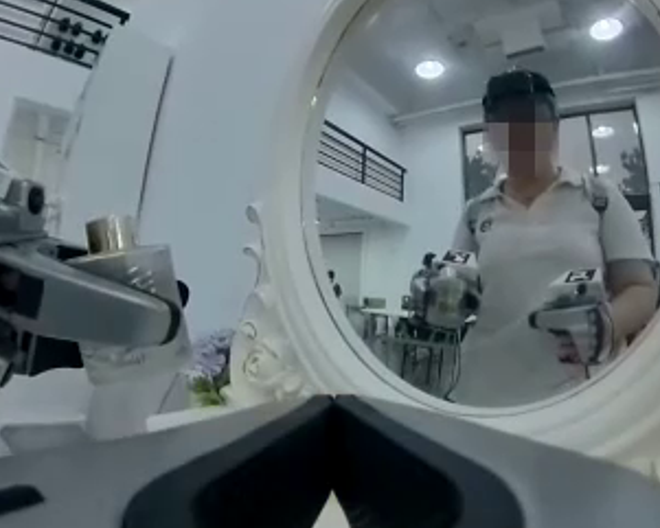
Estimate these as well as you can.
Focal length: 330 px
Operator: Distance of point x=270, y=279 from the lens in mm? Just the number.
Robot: 436
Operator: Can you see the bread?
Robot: no
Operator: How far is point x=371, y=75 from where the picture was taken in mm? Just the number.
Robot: 403
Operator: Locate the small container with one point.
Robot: x=132, y=397
